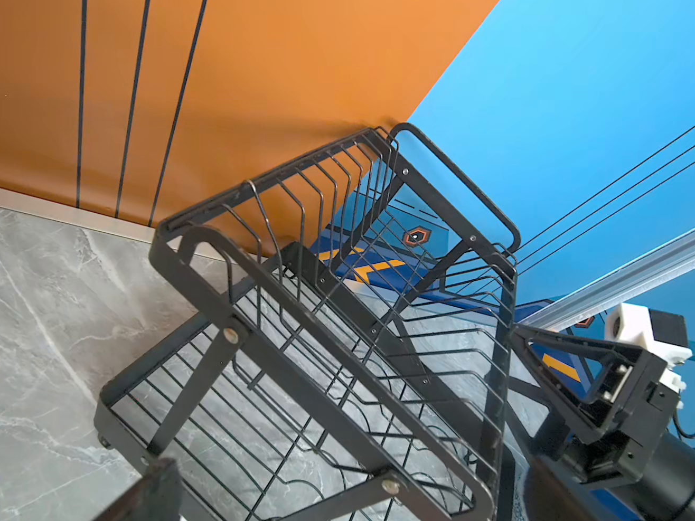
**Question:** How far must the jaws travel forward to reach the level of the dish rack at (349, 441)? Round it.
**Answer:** 6 centimeters.

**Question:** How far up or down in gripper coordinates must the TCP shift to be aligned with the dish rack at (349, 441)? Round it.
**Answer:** 5 centimeters down.

